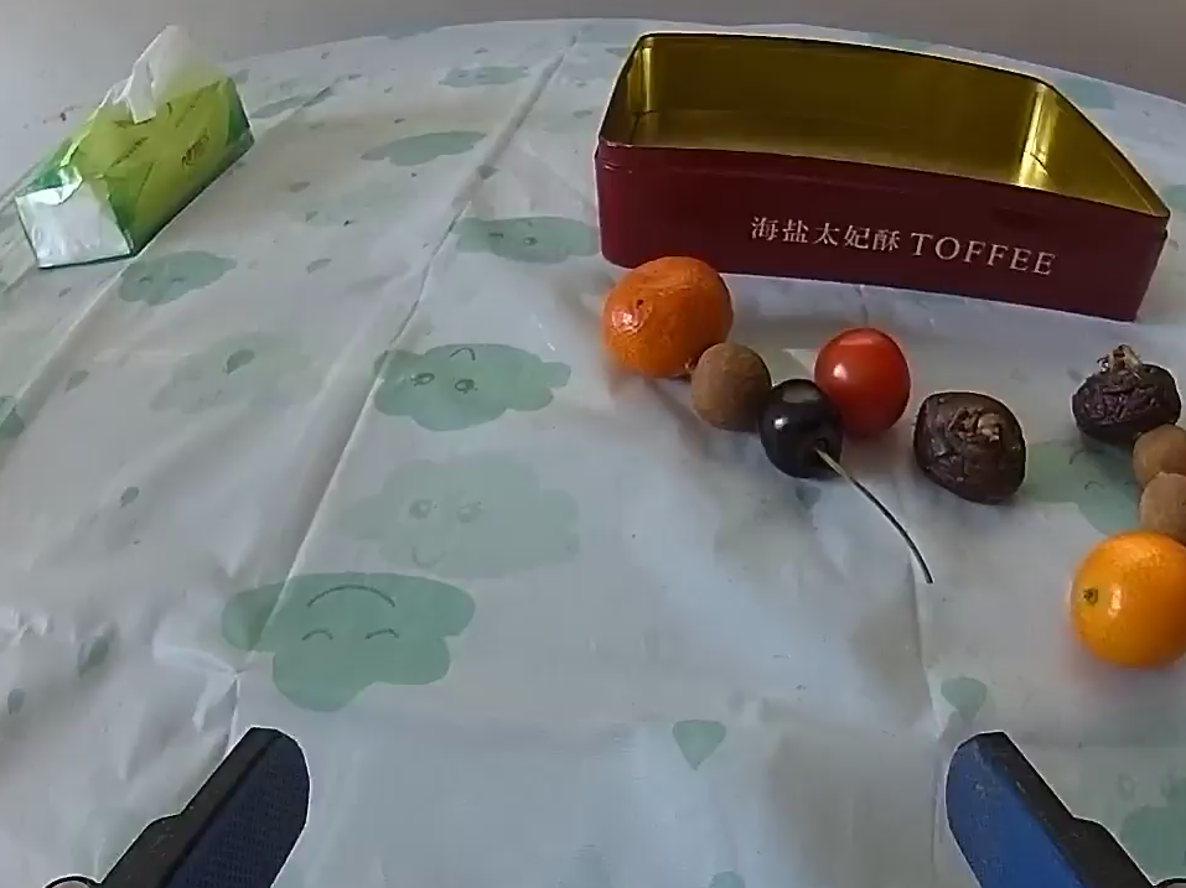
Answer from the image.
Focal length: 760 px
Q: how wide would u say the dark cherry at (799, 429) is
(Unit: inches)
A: About 1.0 in.
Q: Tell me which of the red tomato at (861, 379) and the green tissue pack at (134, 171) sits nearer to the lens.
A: Closer: the red tomato
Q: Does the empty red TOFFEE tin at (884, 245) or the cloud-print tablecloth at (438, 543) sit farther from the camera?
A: The farther one is the empty red TOFFEE tin.
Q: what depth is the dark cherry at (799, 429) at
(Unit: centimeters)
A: 20.0 cm or so.
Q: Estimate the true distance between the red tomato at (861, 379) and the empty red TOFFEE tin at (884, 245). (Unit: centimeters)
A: The distance is about 8.6 cm.
